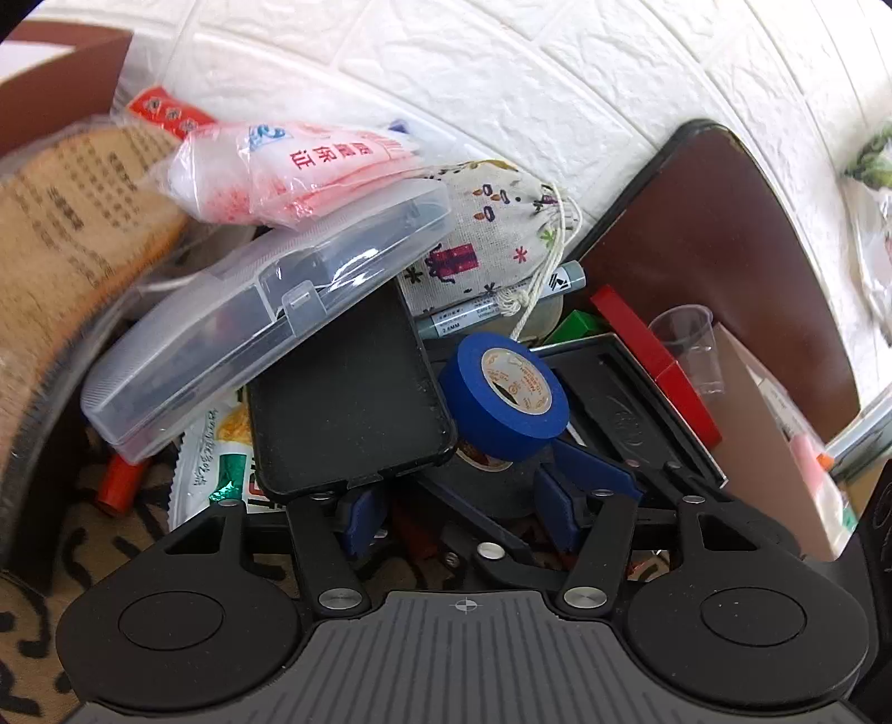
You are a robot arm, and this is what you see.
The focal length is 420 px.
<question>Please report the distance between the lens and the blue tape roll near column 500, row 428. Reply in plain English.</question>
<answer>The blue tape roll near column 500, row 428 sits about 15.2 cm away.</answer>
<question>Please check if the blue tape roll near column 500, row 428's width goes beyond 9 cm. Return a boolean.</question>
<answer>false</answer>
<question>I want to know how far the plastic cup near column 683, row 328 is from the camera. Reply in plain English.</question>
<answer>Looks like 32.0 cm.</answer>
